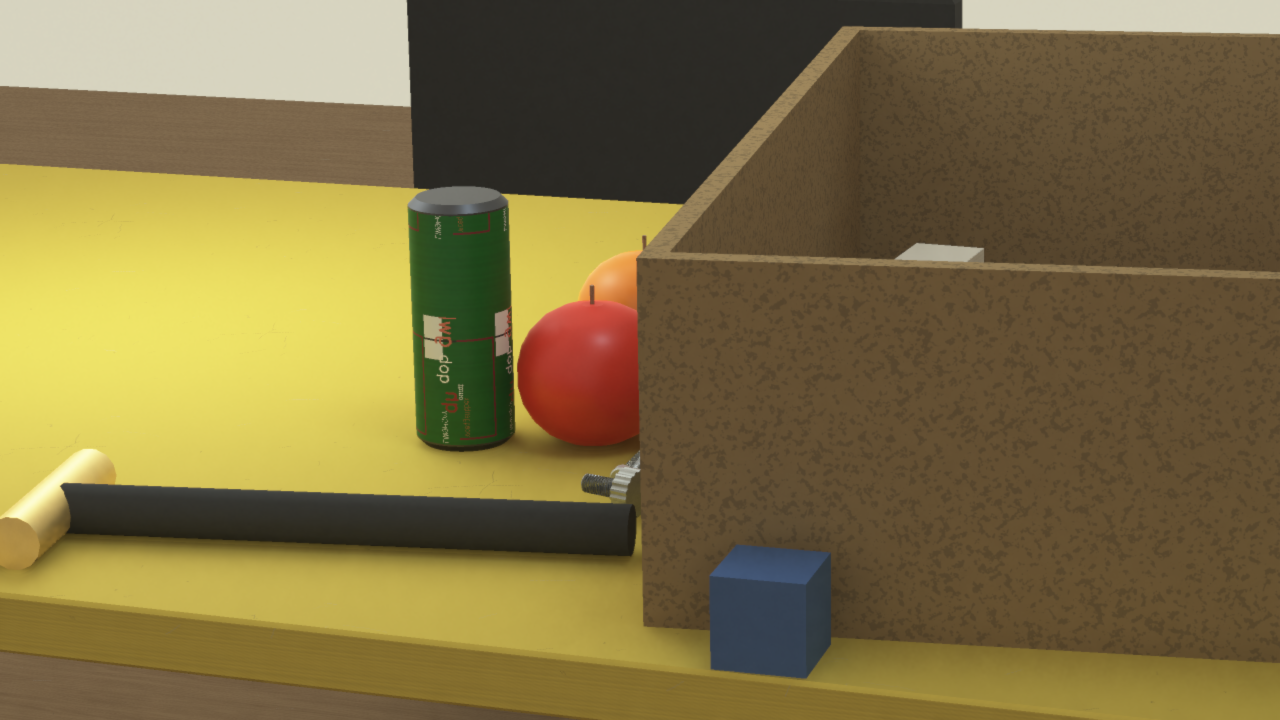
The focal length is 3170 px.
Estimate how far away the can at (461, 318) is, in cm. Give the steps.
Physical span ≈ 14.0 cm
Edge pixels: (457, 186), (466, 451)
Apparent span = √((466 − 457)² + (451 − 186)²) = 265 px
Distance = focal length × physical span ÷ apparent span = 3170 × 14.0 ÷ 265 = 167.5 cm
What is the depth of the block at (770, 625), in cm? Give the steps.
Physical span ≈ 5.7 cm
Edge pixels: (770, 547), (770, 674)
Apparent span = 674 − 547 = 127 px
Distance = focal length × physical span ÷ apparent span = 3170 × 5.7 ÷ 127 = 142.3 cm
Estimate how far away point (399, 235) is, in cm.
216.3
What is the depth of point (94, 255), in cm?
212.3
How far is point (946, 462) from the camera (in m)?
1.368
